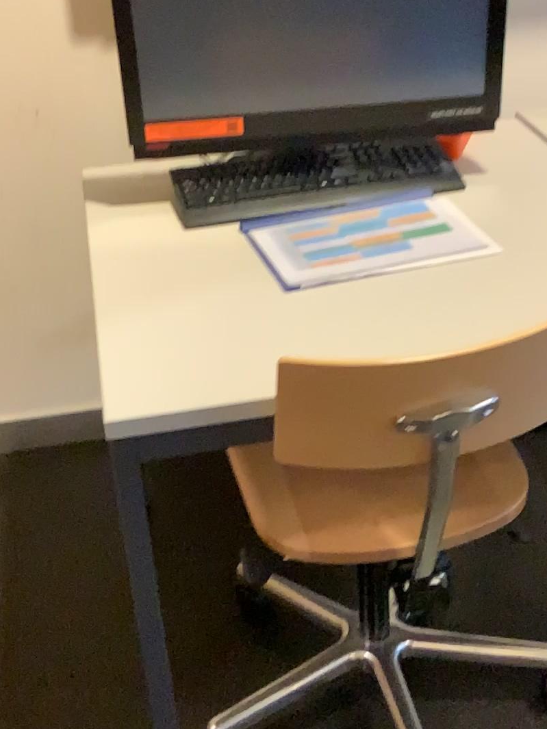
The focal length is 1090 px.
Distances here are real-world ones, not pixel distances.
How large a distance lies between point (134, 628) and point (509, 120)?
3.94 ft

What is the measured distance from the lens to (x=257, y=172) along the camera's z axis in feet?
5.67

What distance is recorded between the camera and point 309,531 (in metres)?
1.45

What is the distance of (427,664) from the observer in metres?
1.85

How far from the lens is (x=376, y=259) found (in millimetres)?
1499

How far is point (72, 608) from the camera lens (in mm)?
1998

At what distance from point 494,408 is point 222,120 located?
2.29 feet

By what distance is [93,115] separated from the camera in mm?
2109

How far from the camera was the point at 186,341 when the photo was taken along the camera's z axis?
4.40 feet

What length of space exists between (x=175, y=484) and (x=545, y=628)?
2.68 feet

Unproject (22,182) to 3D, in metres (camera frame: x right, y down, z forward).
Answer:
(-0.50, -0.36, 2.15)

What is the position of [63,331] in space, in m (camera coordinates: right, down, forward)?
(-0.45, -0.07, 2.35)

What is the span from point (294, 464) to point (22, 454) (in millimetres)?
1304

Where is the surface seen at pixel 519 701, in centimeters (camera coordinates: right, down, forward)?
(39, 53, 176)

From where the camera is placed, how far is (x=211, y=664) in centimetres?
186

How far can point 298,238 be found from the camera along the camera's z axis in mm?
1558
